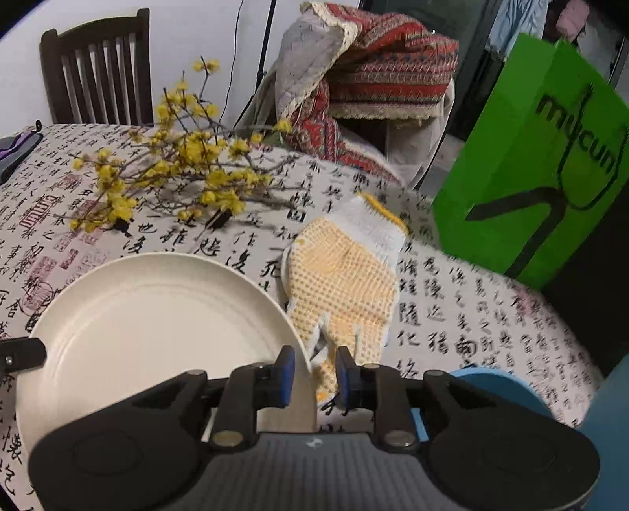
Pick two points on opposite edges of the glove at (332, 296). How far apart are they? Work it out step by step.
True span ≈ 9.1 cm
Edge pixels: (285, 290), (395, 305)
Apparent span = √((395 - 285)² + (305 - 290)²) = 111 px
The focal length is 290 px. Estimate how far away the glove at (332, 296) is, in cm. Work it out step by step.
Depth = focal length × true span / apparent span = 290 × 9.1 / 111 = 23.8 cm
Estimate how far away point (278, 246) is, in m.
0.265
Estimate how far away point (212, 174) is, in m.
0.240
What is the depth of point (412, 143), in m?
0.829
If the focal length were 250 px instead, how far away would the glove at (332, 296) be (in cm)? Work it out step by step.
Depth = focal length × true span / apparent span = 250 × 9.1 / 111 = 20.5 cm
